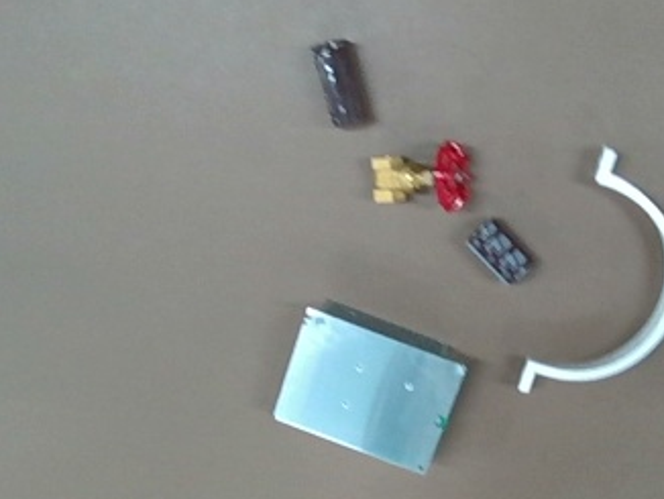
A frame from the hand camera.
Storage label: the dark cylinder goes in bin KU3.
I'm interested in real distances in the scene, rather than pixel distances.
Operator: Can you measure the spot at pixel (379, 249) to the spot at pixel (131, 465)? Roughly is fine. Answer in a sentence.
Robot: Measured in 3D, the distance from the spot at pixel (379, 249) to the spot at pixel (131, 465) is 0.30 m.
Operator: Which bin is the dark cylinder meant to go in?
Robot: Bin KU3.
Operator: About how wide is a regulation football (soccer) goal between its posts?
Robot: About 7.32 metres.
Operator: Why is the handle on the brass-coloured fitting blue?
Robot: It isn't blue; it's red.
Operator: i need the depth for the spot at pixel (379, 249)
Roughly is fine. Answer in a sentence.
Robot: In camera coordinates, the spot at pixel (379, 249) has a depth of 0.63 m.
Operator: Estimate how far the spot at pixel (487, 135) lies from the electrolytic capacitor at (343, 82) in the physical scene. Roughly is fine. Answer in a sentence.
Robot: The distance of the electrolytic capacitor at (343, 82) from the spot at pixel (487, 135) is about 0.12 m.
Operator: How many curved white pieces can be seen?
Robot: One.
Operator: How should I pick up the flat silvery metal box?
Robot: Grip it firmly by two opposite sides, taking care with any sharp metal edges.
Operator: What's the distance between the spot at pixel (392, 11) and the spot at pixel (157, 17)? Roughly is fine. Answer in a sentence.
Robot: The straight-line distance between the spot at pixel (392, 11) and the spot at pixel (157, 17) is 0.18 m.
